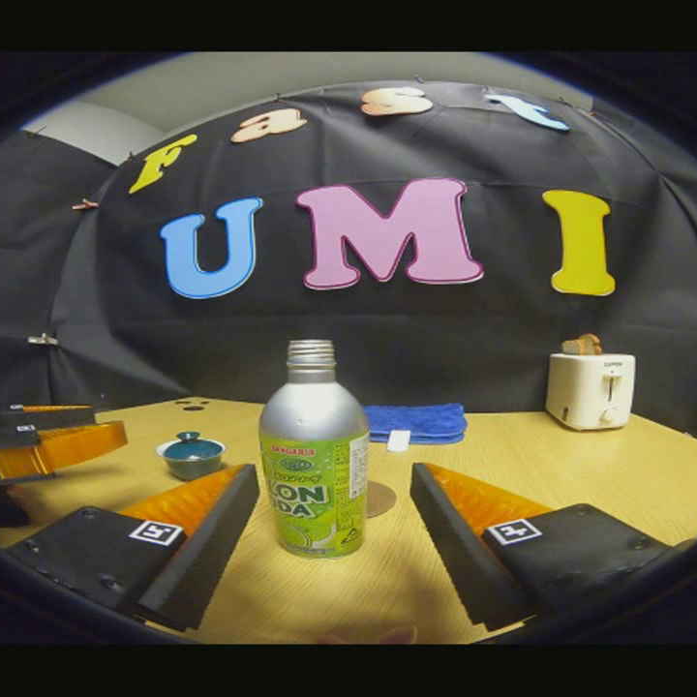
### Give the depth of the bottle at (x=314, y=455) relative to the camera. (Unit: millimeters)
179 mm

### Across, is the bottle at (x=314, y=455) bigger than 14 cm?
No

